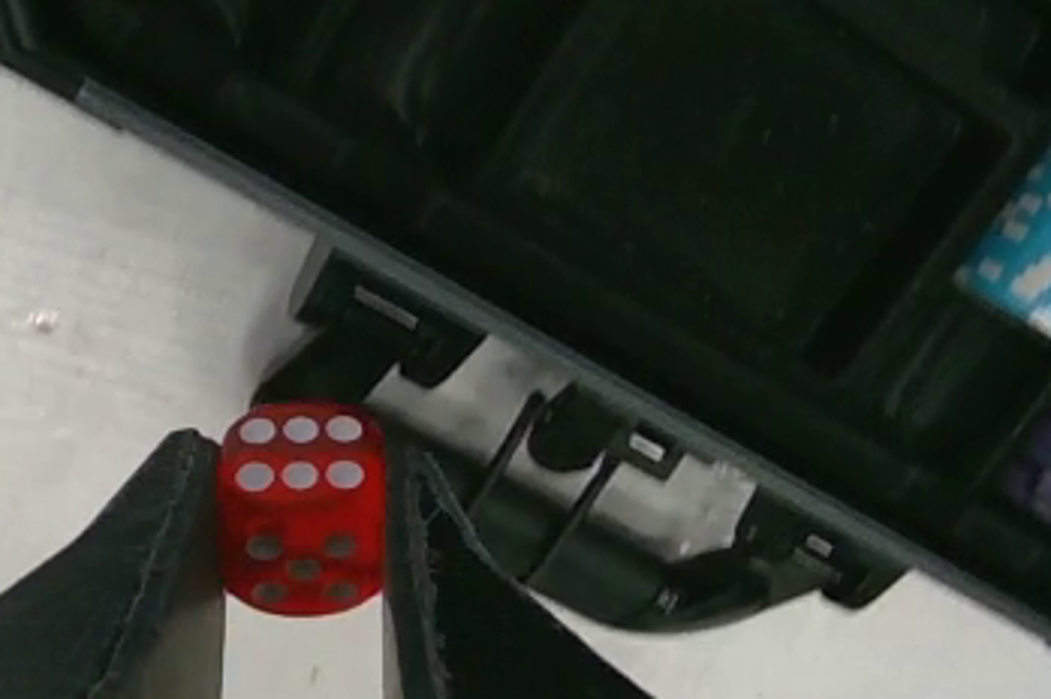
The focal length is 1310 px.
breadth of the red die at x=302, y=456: 0.015 meters.
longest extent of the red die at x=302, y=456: 0.022 meters.
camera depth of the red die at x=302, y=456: 0.134 meters.
